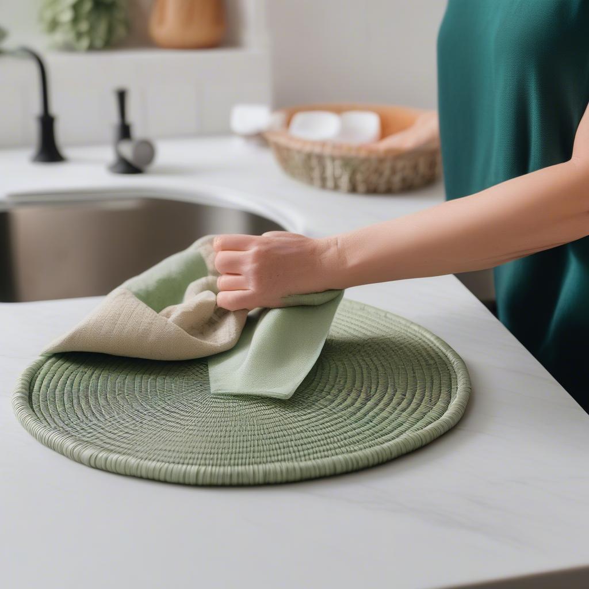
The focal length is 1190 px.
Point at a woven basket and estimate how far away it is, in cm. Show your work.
Position in the image: (356, 156)
Endpoints: (272, 149), (440, 162)
Span in pixels = √((440 - 272)² + (162 - 149)²) = 169 px
Real span ≈ 23.0 cm
Depth = focal length × real span / span in pixels = 1190 × 23.0 / 169 = 162.0 cm
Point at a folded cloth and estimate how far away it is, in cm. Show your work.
Position in the image: (207, 327)
Endpoints: (52, 341), (323, 341)
Span in pixels = 323 - 52 = 271 px
Real span ≈ 24.2 cm
Depth = focal length × real span / span in pixels = 1190 × 24.2 / 271 = 106.3 cm
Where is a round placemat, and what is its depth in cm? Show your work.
Position in the image: (252, 433)
Endpoints: (23, 423), (468, 391)
Span in pixels = √((468 - 23)² + (423 - 391)²) = 446 px
Real span ≈ 36.8 cm
Depth = focal length × real span / span in pixels = 1190 × 36.8 / 446 = 98.2 cm
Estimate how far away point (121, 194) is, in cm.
170.8
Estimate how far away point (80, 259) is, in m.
1.74
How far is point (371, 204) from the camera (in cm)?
158.5
